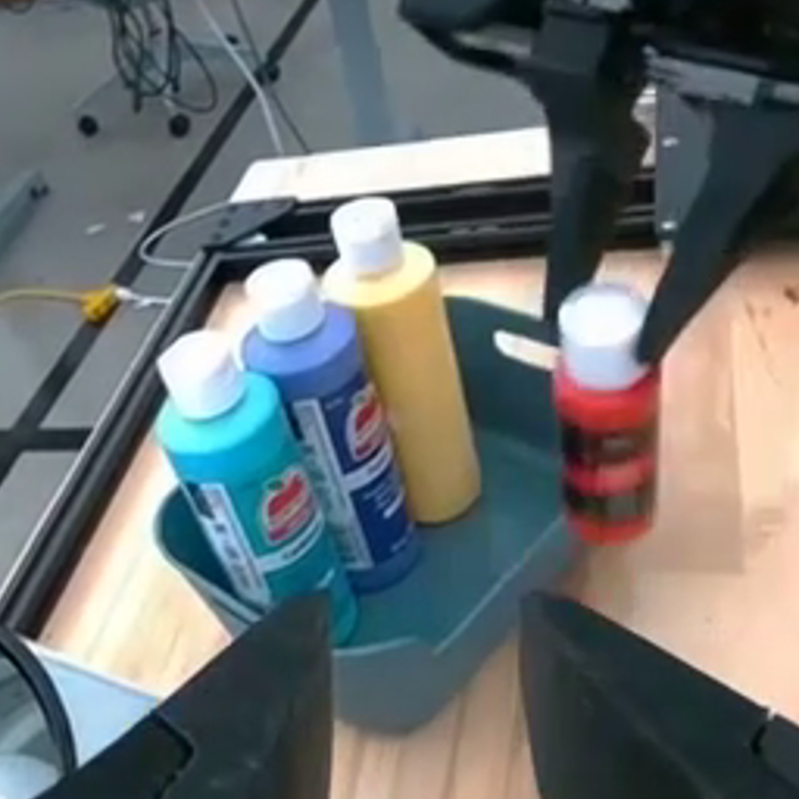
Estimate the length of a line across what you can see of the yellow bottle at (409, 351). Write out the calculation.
Actual size: about 15.7 cm
Edges: (352, 204), (469, 507)
Apparent size = sqrt((469 - 352)^2 + (507 - 204)^2) = 325 px
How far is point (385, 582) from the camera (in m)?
0.48
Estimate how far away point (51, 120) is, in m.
3.55
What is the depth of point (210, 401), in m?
0.38
